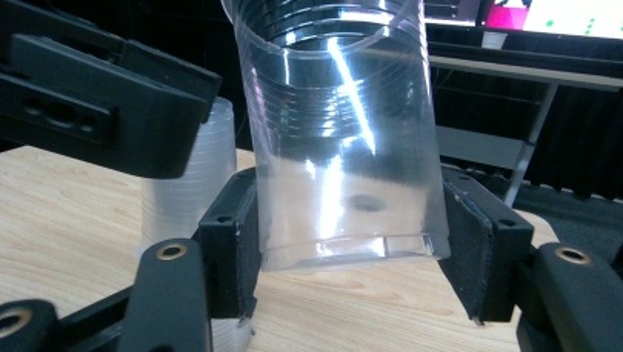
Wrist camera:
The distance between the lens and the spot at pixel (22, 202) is 40.5cm.
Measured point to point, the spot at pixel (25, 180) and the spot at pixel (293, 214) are 53.3cm apart.
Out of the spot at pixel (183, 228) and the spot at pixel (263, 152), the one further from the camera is the spot at pixel (183, 228).
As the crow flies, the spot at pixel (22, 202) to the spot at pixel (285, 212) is 47.6cm.
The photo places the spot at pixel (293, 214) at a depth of 7.4cm.
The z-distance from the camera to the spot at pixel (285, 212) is 7.6cm.
